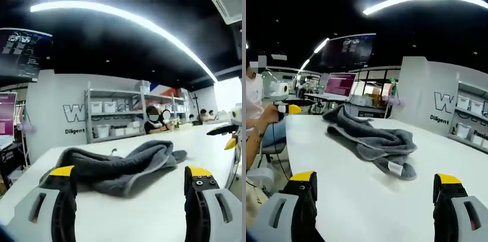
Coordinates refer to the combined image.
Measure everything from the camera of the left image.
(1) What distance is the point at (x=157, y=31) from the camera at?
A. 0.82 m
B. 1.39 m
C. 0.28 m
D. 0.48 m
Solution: B
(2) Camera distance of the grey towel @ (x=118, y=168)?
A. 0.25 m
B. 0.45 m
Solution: A
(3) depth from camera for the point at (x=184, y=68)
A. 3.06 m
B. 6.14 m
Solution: A
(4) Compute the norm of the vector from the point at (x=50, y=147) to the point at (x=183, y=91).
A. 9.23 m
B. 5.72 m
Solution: B
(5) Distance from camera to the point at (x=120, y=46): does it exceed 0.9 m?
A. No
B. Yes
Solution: B
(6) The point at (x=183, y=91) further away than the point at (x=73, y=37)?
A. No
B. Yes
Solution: B
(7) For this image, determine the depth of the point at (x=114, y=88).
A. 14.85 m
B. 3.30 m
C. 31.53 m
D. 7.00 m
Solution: B
